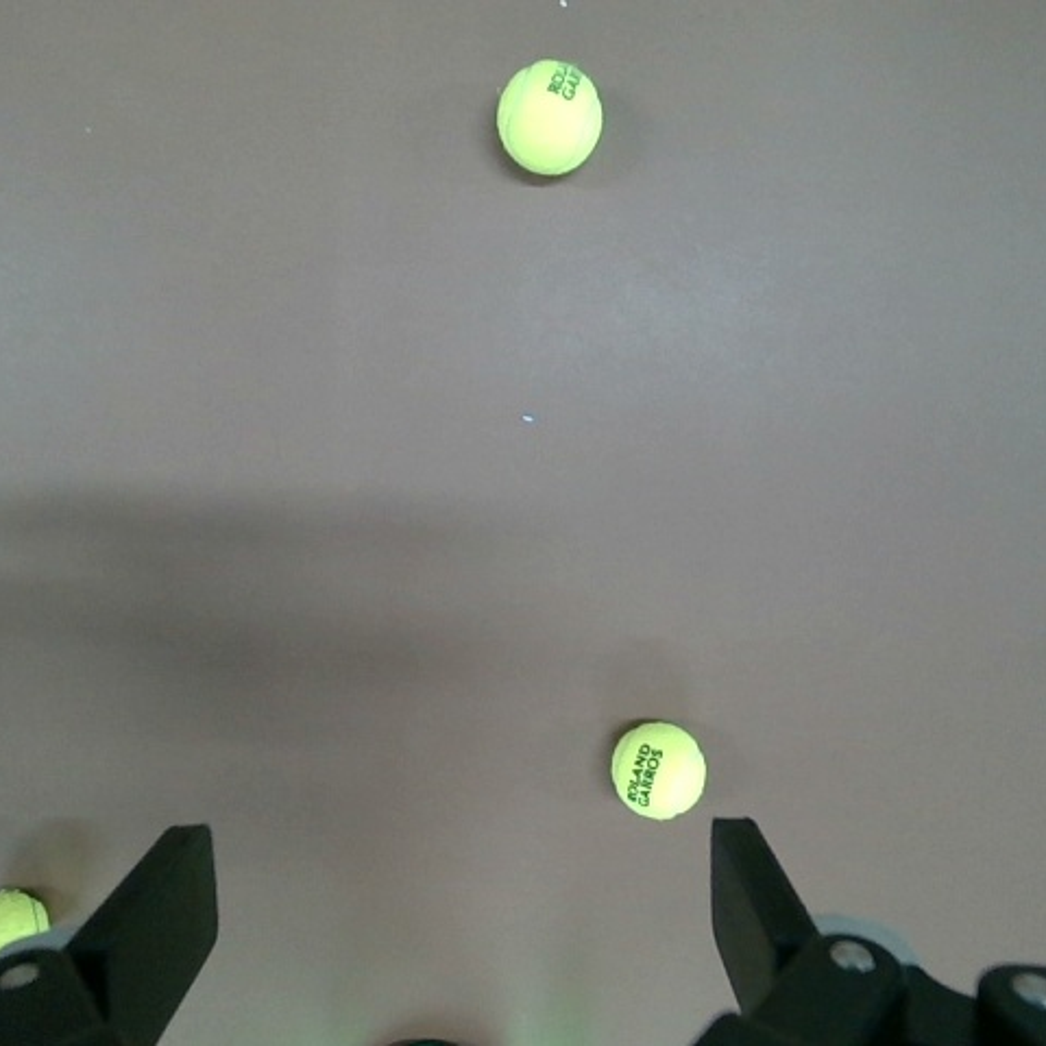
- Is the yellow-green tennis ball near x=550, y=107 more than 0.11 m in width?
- nope
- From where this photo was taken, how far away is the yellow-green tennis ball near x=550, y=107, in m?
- I'd say 0.528 m.
